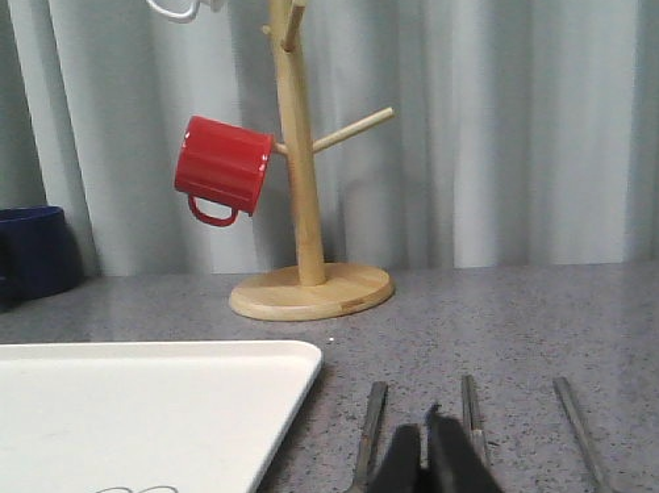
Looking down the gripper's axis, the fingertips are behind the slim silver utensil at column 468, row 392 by 25.6 cm.
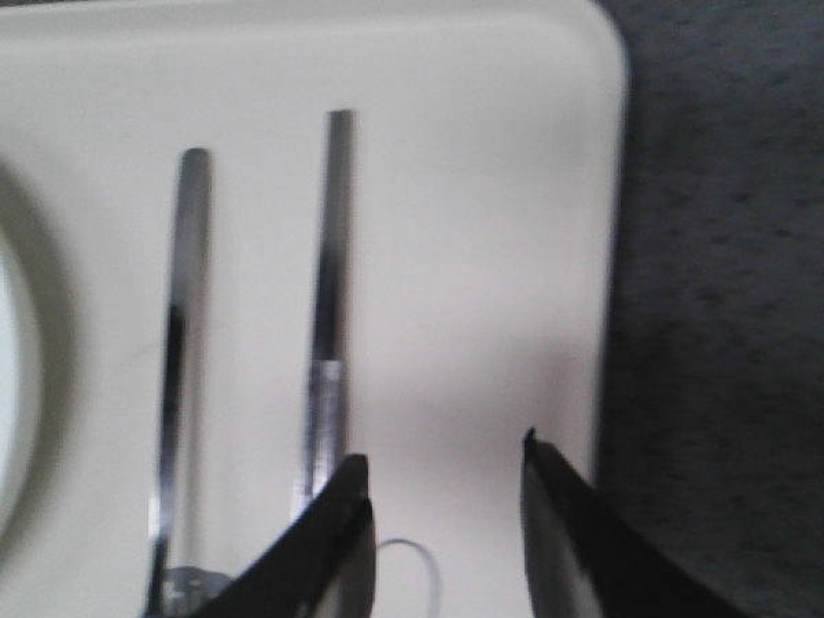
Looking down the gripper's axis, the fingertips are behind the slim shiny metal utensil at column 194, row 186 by 11.4 cm.
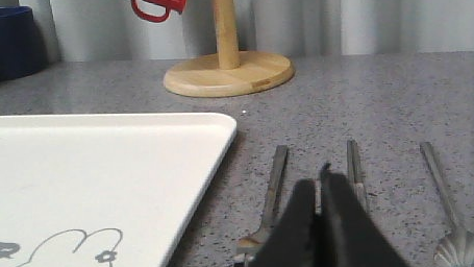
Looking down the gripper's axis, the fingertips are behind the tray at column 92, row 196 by 20.4 cm.
